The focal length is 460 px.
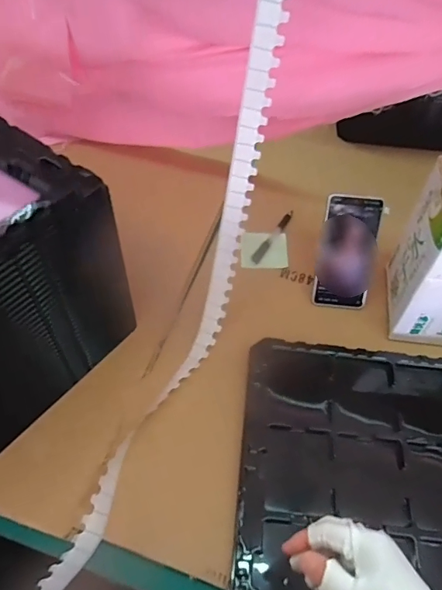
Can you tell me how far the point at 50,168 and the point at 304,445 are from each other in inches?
16.64

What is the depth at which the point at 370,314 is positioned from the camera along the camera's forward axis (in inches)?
26.93

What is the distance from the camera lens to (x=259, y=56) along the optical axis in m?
0.445

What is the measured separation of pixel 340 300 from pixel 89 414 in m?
0.390

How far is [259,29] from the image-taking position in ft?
1.401

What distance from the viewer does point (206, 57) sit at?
721 mm

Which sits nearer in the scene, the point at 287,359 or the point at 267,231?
the point at 287,359

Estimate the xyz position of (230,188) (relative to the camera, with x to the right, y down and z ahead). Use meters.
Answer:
(0.012, -0.128, 0.552)

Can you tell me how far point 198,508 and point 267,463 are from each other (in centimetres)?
9.3

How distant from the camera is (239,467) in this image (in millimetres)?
541

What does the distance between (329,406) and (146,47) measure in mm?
594

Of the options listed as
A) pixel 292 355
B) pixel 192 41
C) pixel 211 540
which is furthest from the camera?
pixel 192 41

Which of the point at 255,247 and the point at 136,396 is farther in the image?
the point at 255,247

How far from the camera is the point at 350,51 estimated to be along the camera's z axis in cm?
62.4

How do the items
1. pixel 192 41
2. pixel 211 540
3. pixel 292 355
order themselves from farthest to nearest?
pixel 192 41 → pixel 292 355 → pixel 211 540

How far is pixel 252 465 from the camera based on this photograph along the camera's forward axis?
53.7 centimetres

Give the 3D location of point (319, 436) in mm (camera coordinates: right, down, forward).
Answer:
(121, 173, 561)

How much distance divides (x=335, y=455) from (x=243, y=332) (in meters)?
0.195

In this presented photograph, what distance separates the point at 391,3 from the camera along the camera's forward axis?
0.562 meters

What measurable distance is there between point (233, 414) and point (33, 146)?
387 millimetres

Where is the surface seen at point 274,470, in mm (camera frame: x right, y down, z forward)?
(63, 207, 541)

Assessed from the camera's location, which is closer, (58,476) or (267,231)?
(58,476)

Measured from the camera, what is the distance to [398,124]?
1054 mm
